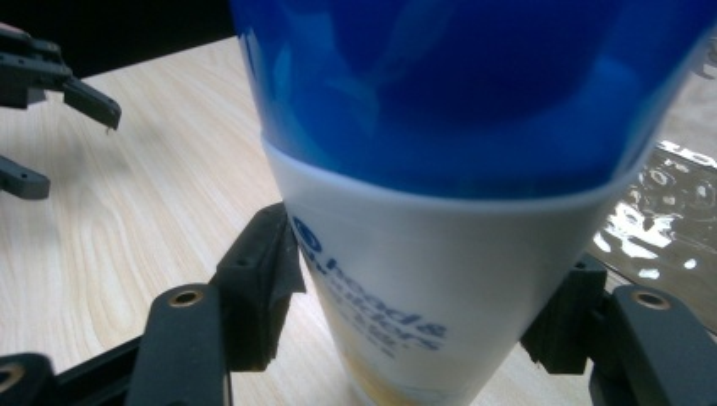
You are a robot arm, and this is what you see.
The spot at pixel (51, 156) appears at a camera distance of 32.1 centimetres.
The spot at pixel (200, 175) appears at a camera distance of 28.7 centimetres.
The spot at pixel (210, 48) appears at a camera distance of 49.7 centimetres.
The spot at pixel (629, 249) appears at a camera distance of 19.3 centimetres.
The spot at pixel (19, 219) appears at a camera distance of 26.1 centimetres.
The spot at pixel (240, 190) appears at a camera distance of 27.0 centimetres.
